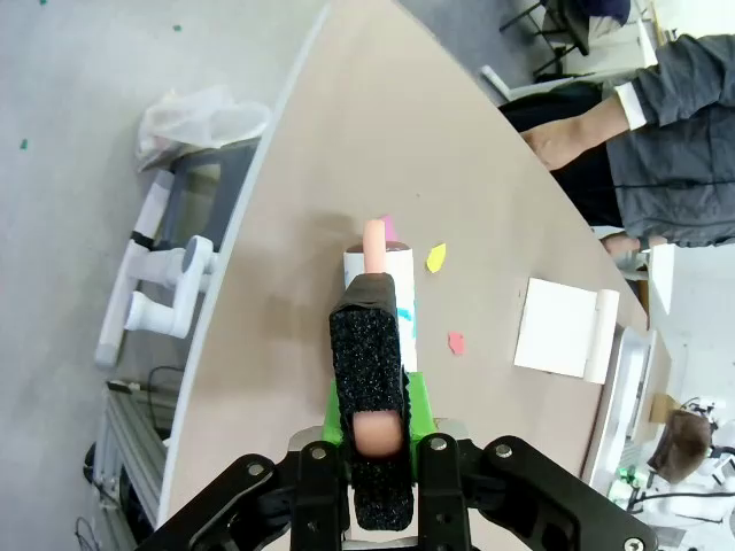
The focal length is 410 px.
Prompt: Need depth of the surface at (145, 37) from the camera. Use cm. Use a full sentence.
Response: The range from the camera to the surface at (145, 37) is 84.1 cm.

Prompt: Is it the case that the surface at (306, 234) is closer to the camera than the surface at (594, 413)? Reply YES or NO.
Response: YES.

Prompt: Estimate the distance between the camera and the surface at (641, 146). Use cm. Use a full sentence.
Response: The surface at (641, 146) lies at roughly 57.5 cm from the camera.

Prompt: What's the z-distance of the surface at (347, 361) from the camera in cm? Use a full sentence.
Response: Along the camera's viewing axis, the surface at (347, 361) is 11.3 cm out.

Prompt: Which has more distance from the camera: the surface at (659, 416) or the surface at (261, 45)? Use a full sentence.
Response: Of the surface at (261, 45) and the surface at (659, 416), the more remote from the camera is the surface at (659, 416).

